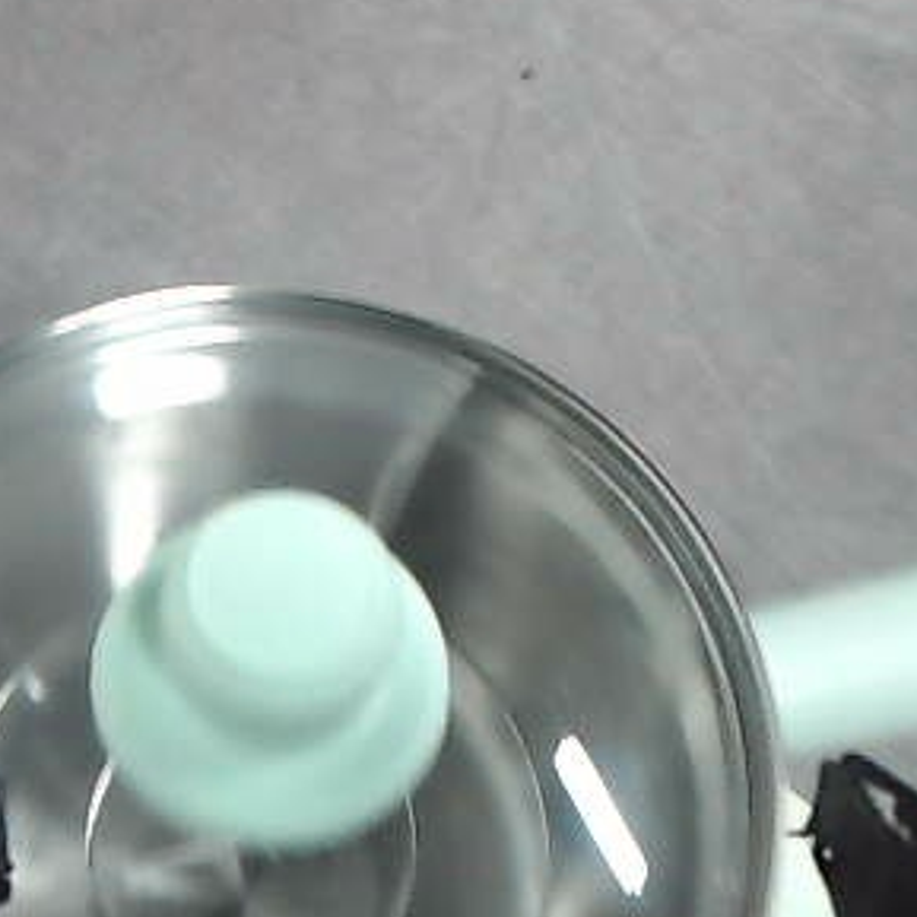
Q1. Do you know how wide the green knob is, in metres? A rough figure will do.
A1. 0.05 metres.

